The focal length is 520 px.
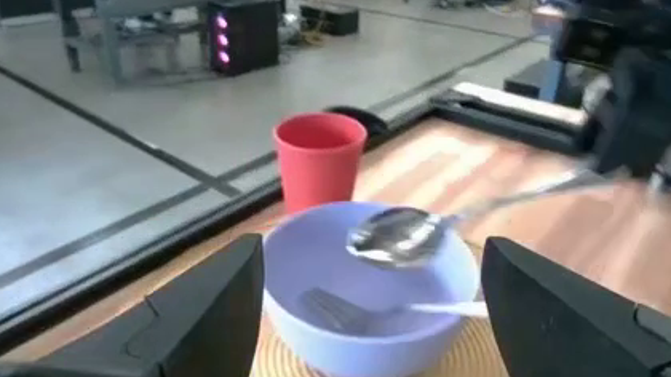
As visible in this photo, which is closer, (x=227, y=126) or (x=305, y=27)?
(x=227, y=126)

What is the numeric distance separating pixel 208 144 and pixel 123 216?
0.72 m

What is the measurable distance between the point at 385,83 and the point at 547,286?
354.3 cm

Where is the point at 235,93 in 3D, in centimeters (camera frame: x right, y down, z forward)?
(-63.7, -60.6, 328.2)

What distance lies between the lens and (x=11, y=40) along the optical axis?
4152 millimetres

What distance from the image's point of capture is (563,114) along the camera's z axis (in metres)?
0.82

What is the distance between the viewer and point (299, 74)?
366.7cm

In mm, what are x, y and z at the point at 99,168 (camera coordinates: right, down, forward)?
(-1070, -91, 2337)

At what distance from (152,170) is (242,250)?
2387mm

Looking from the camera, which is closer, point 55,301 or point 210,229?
point 55,301

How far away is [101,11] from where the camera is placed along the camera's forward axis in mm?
3296

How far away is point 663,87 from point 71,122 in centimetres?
298.2

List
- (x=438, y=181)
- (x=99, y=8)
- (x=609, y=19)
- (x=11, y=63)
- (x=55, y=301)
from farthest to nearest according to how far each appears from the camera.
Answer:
(x=11, y=63) > (x=99, y=8) > (x=438, y=181) > (x=55, y=301) > (x=609, y=19)

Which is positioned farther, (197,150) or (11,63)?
(11,63)

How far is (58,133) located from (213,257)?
294.6cm

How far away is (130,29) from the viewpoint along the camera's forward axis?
3707 millimetres

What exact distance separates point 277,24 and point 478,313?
376.1 cm

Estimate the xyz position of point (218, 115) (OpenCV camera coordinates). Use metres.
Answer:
(-0.670, -0.415, 2.940)

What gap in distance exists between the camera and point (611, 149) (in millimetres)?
336

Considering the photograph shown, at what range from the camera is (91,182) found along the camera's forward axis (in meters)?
2.22

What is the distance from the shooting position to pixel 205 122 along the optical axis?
2861mm

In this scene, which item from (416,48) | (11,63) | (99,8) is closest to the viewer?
(99,8)

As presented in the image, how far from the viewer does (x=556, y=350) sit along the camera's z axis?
79 millimetres
